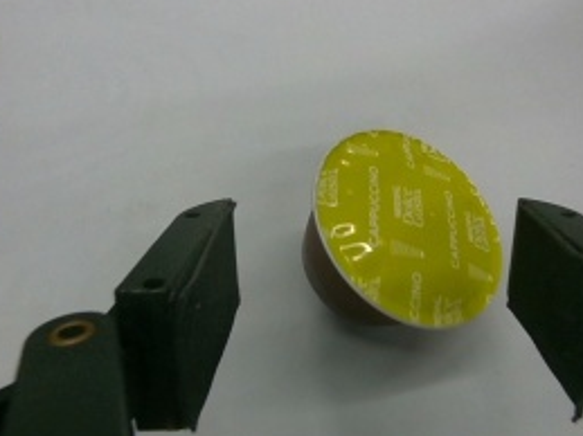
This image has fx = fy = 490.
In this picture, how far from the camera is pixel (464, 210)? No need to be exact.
5 in

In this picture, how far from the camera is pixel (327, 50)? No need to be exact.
8 in

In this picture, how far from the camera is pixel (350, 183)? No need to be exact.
4 in

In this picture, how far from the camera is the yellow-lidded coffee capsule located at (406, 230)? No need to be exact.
4 in

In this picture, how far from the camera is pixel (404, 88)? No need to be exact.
7 in

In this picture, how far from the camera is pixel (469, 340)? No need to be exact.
5 in

